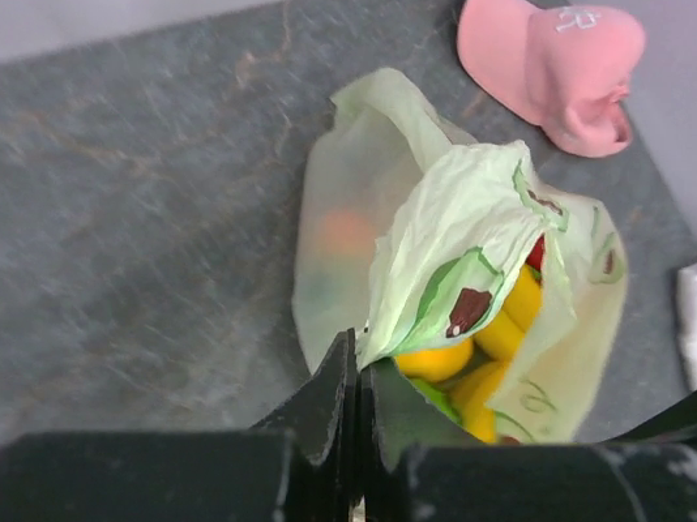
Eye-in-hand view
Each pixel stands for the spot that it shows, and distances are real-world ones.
Could you work out the distance between pixel (162, 180) and pixel (52, 197)?
Answer:
About 73 mm.
Compute the depth of pixel (162, 180) in camera coordinates.
Answer:
About 387 mm.
Pixel (12, 270) and pixel (291, 145): distance?
Answer:
About 227 mm.
What depth would a depth sensor at the camera report for pixel (35, 15)?
Answer:
About 343 mm.
Estimate the distance from the camera to pixel (12, 270).
Answer:
About 331 mm.
How distant is pixel (1, 141) from pixel (193, 231)?
Answer:
About 135 mm.
Which object, pixel (291, 145) or pixel (52, 197), has more distance to the camera?
Answer:
Pixel (291, 145).
How far back from the lens is pixel (193, 231)?
Answer:
About 388 mm.
